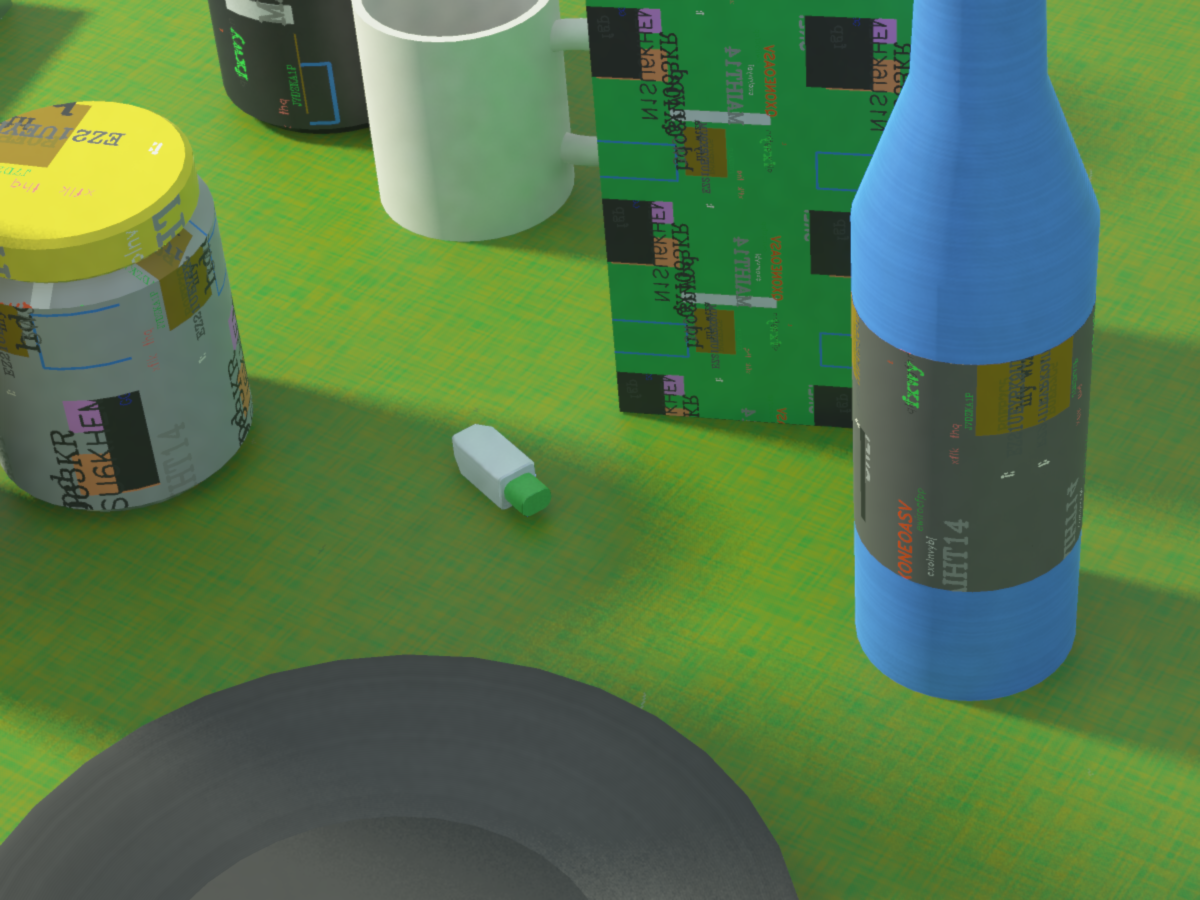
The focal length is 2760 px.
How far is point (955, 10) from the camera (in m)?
0.618
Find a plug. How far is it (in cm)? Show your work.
Pixel: (499, 470)
Edges: (482, 491), (518, 450)
Span in the image = sqrt((518 - 482)**2 + (491 - 450)**2) = 55 px
Actual span ~ 1.6 cm
Distance from the camera = focal length * actual span / span in the image = 2760 * 1.6 / 55 = 80.3 cm
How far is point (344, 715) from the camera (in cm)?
72.9
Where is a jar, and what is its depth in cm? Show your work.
Pixel: (112, 311)
Edges: (126, 104), (126, 509)
Span in the image = 509 - 104 = 405 px
Actual span ~ 11.8 cm
Distance from the camera = focal length * actual span / span in the image = 2760 * 11.8 / 405 = 80.4 cm
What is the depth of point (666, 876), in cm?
68.3
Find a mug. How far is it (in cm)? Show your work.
Pixel: (470, 112)
Edges: (370, 124), (567, 107)
Span in the image = sqrt((567 - 370)**2 + (124 - 107)**2) = 198 px
Actual span ~ 6.5 cm
Distance from the camera = focal length * actual span / span in the image = 2760 * 6.5 / 198 = 90.6 cm
